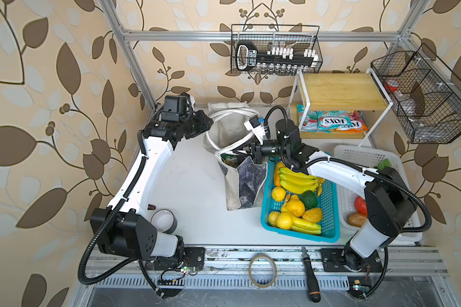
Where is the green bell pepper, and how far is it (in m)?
(309, 197), 0.833 m
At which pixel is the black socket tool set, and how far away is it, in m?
(271, 60), 0.867 m
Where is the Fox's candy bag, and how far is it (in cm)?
(327, 121), 88.5 cm
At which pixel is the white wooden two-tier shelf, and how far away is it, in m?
(337, 92), 0.811 m
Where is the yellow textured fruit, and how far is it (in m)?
(293, 203), 0.821 m
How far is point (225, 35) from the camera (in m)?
0.915
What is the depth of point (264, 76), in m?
1.117
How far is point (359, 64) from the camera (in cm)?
105.3
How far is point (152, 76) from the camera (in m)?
1.115
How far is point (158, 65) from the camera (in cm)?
106.5
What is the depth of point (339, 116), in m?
0.897
